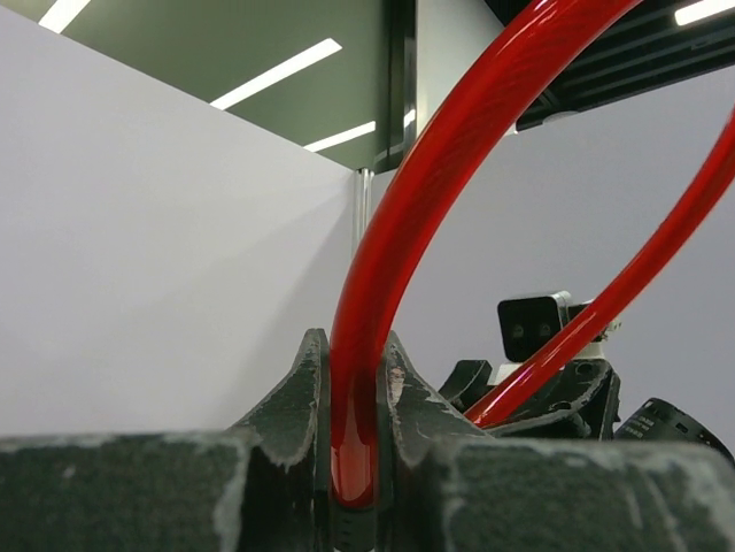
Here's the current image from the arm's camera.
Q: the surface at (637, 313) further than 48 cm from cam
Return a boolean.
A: true
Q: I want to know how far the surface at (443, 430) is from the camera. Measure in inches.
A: 3.0 in, roughly.
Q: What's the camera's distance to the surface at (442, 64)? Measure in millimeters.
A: Estimated at 1626 mm.
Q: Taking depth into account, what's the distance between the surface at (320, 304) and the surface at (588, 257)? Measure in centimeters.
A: Close to 47.3 cm.
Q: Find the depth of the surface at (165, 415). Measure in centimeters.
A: It's about 69.5 cm away.
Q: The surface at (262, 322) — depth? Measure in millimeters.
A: Around 835 mm.
